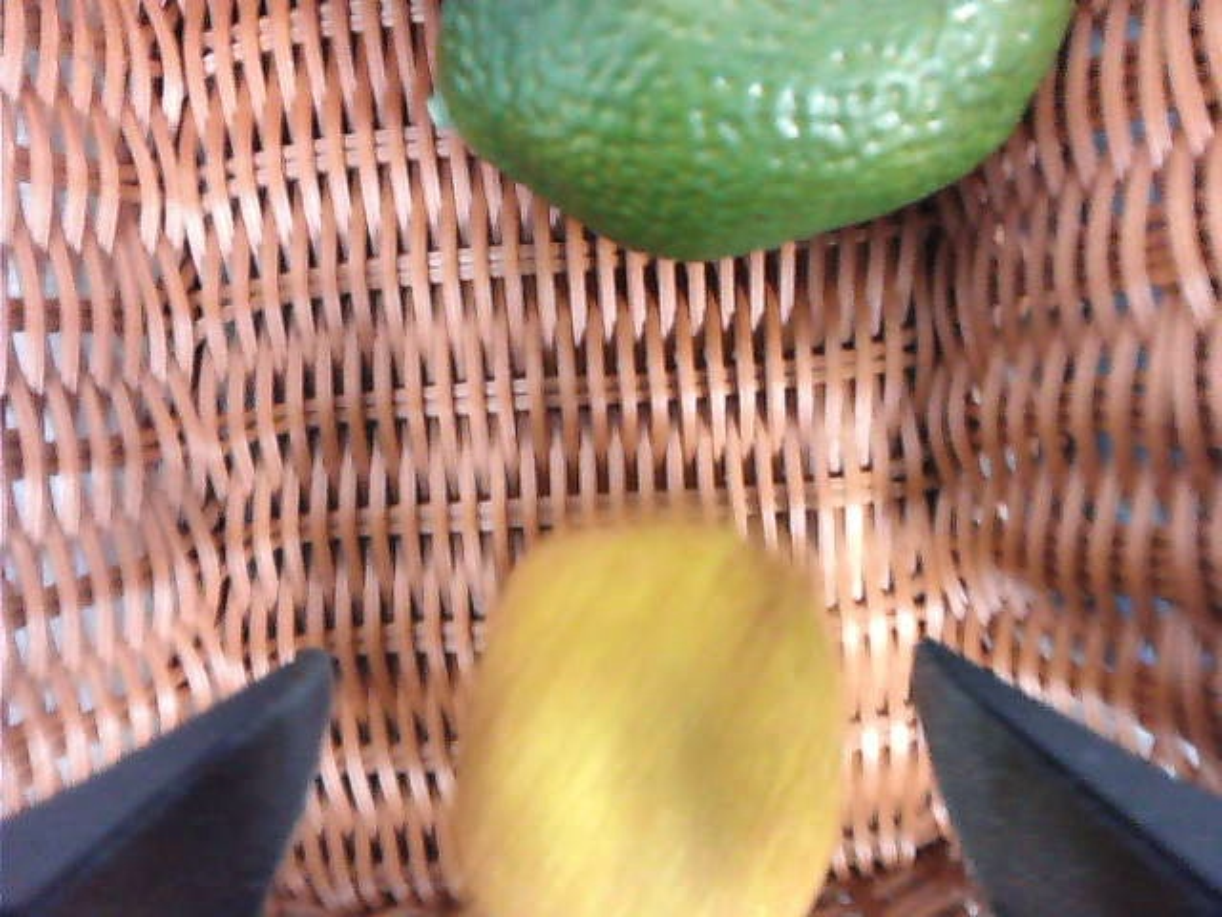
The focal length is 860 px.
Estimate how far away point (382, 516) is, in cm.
16.2
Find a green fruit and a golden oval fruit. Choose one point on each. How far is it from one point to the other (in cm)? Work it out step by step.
Green fruit: at (745, 115), depth ~ 10.7 cm
Golden oval fruit: at (650, 734), depth ~ 11.3 cm
Gap in the image plane ~ 7.9 cm
Depth gap = 11.3 - 10.7 = 0.6 cm
Straight-line distance = sqrt(gap in the image plane**2 + depth gap**2) = sqrt(7.9**2 + 0.6**2) = 7.9 cm
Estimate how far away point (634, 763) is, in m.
0.11
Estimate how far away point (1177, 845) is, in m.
0.07
